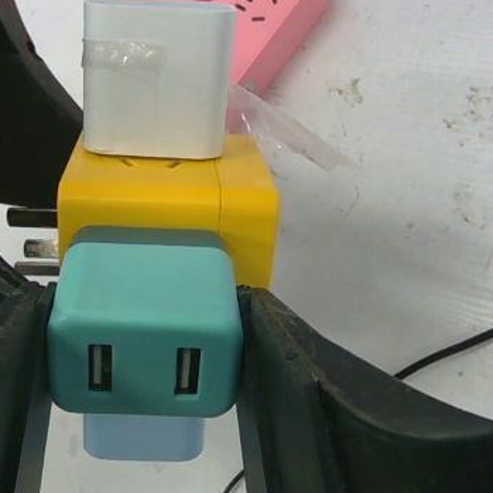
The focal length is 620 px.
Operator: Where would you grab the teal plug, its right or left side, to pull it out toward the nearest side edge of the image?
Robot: Left
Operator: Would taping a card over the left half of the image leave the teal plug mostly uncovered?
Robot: No
